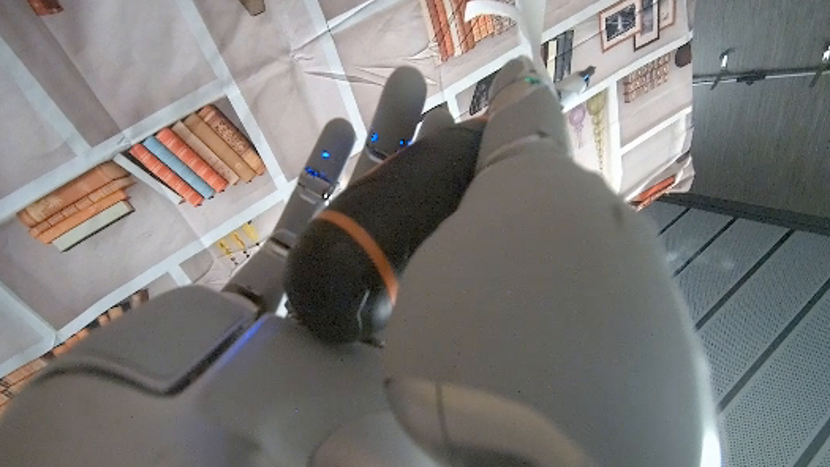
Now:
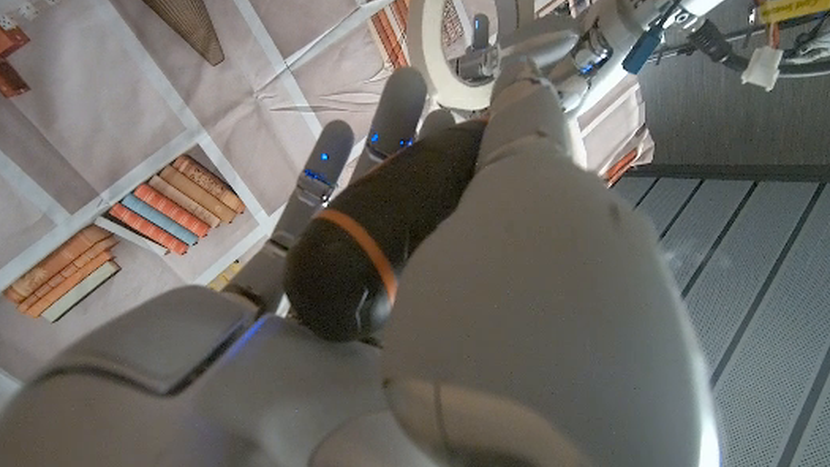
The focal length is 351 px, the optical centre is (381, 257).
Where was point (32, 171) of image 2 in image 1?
[57, 96]
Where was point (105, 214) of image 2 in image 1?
[124, 152]
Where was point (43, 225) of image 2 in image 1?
[63, 153]
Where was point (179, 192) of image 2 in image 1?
[201, 142]
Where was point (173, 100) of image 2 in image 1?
[206, 45]
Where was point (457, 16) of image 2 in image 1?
[514, 3]
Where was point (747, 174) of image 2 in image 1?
[787, 221]
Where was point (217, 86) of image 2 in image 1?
[254, 38]
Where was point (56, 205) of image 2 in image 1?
[77, 134]
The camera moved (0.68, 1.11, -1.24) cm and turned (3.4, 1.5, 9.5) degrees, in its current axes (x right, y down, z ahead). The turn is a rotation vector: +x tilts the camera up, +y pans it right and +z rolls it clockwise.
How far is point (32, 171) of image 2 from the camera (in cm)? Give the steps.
In image 1: (57, 96)
Lens distortion: small, but non-square pixels can throw off triangulation
Depth ≈ 41.9 cm
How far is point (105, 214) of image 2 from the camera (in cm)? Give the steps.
In image 1: (124, 152)
Lens distortion: small
Corrected for the turn = (124, 152) rotated by (-3.4, -1.5, -9.5) degrees = (101, 217)
Disparity in x = 101 - 105 = -4 px, too small to triangulate
Depth ≈ 46.4 cm
